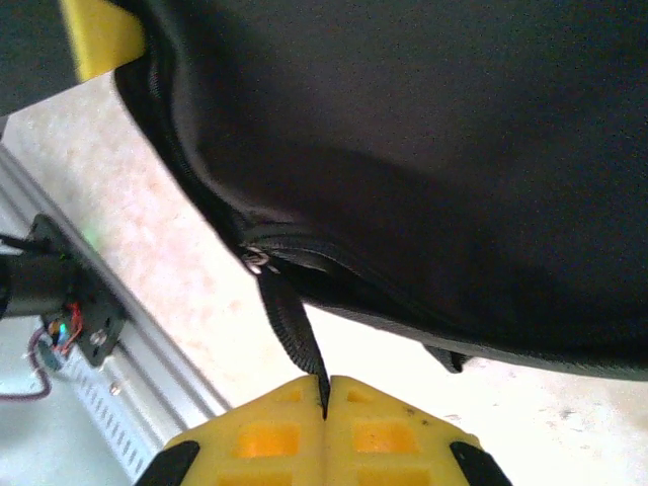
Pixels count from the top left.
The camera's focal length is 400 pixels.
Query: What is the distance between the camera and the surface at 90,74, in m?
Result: Estimated at 0.160 metres.
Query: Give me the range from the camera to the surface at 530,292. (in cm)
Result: Around 15.7 centimetres.
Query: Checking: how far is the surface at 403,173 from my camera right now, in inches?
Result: Around 6.3 inches.
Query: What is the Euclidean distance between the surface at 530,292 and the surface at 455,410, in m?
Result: My estimate is 0.091 metres.
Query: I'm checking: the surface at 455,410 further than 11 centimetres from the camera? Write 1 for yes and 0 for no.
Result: 1
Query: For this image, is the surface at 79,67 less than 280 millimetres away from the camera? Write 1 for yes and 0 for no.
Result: 1
